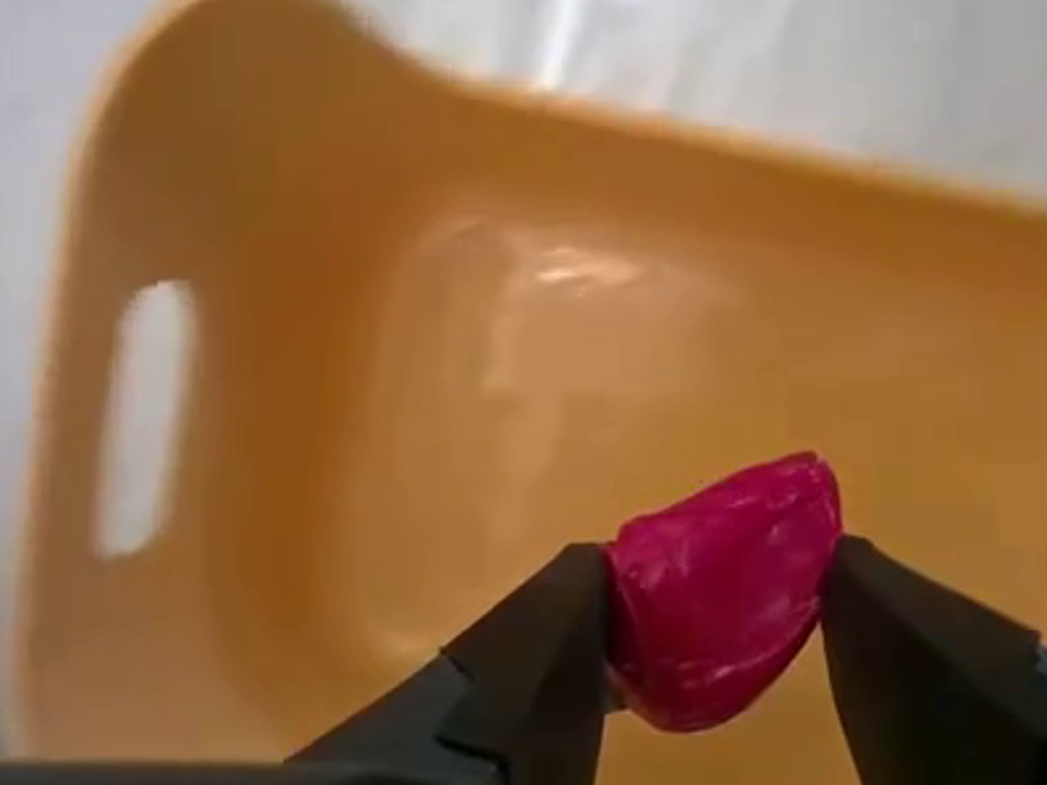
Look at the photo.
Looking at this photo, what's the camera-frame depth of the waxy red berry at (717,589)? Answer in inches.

4 in.

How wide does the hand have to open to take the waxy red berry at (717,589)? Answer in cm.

3 cm.

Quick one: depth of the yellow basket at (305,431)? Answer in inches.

7 in.

